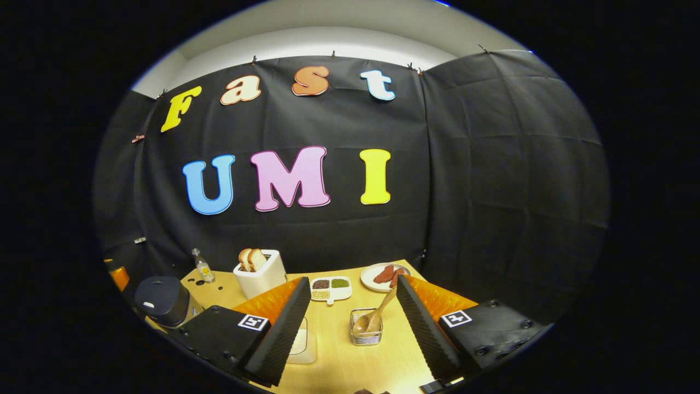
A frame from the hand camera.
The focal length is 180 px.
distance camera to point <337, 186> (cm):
85
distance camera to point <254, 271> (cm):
48
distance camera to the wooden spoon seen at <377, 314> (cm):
34
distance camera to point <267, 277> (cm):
49
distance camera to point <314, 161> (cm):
80
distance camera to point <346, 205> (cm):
88
